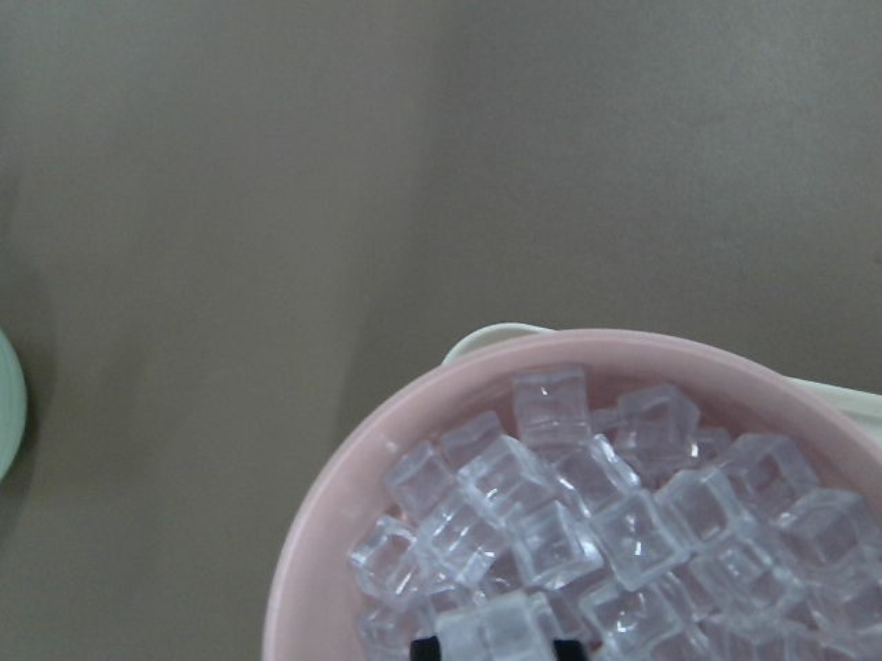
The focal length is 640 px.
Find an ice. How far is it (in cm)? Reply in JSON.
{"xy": [641, 547], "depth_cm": 21.1}
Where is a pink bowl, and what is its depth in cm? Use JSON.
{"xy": [313, 606], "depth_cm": 21.7}
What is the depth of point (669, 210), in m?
0.288
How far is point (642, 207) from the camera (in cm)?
29.0
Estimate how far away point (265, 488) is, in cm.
30.9
